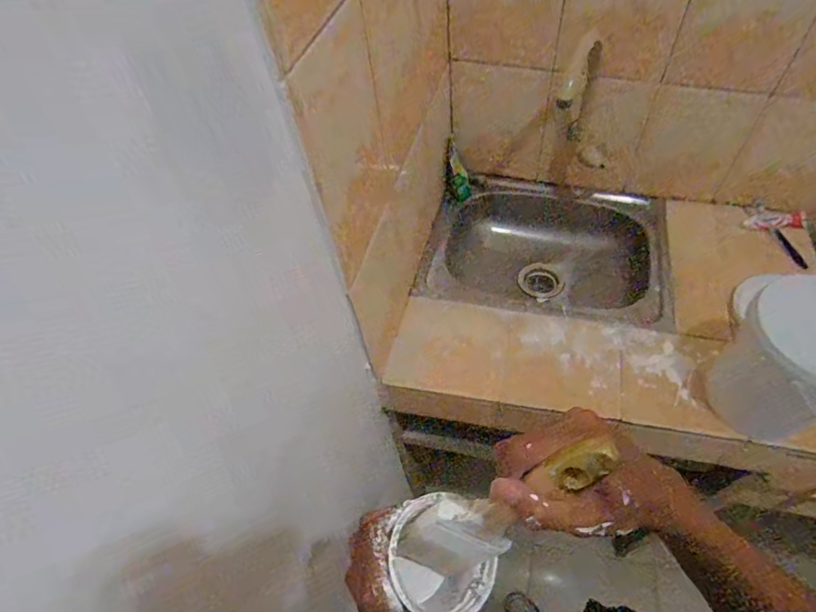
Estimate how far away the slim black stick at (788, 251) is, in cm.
93.3
